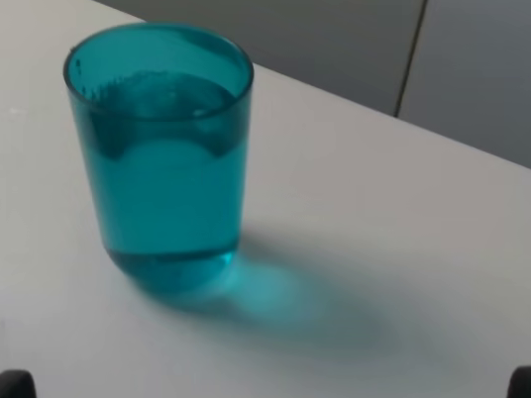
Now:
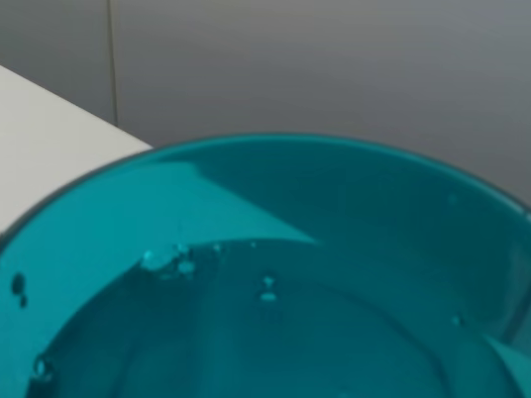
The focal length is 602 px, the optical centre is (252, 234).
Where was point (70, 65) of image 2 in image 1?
out of view
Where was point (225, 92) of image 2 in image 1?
out of view
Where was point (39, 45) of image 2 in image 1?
out of view
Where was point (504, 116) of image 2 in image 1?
out of view
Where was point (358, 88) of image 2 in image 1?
out of view
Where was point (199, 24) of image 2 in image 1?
out of view
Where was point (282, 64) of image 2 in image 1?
out of view
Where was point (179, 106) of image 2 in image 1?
out of view
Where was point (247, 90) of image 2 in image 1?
out of view
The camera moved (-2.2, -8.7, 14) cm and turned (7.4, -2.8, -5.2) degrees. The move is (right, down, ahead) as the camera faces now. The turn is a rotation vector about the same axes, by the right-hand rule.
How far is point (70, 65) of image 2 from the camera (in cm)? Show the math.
Same point in image 1: out of view, so can't triangulate
Depth ≈ 51.8 cm
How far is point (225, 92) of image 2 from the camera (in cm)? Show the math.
Same point in image 1: out of view, so can't triangulate
Depth ≈ 45.2 cm
